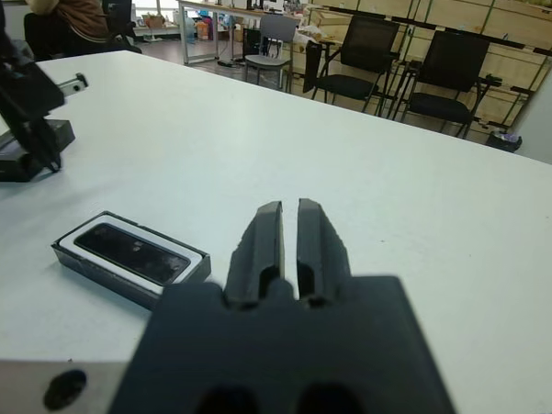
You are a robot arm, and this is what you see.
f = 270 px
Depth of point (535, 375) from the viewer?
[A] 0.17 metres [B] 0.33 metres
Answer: A
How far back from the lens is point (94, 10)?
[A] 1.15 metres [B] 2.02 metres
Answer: B
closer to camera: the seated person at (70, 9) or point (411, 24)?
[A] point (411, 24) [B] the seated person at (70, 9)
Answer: B
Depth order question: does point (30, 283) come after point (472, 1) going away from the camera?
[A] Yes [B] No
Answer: B
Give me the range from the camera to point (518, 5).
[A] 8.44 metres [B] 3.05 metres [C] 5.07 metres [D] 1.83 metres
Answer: D
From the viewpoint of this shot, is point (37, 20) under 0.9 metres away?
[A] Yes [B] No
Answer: B
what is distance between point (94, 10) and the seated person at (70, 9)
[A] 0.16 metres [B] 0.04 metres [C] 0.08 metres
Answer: A
